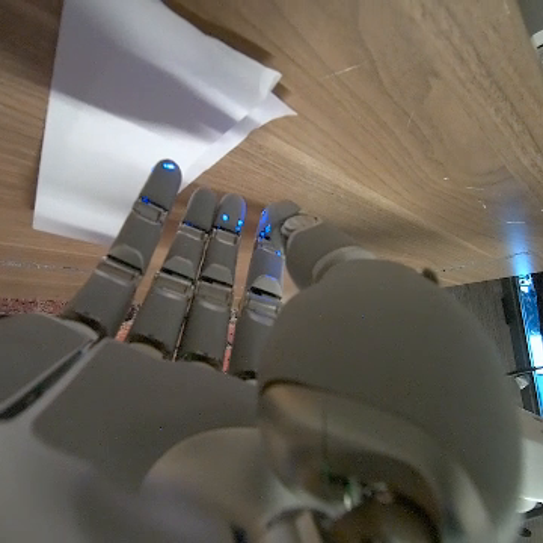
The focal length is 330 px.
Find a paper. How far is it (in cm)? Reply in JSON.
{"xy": [160, 95], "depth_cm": 15.7}
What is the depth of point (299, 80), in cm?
15.3
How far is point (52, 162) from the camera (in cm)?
20.3
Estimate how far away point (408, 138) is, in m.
0.200
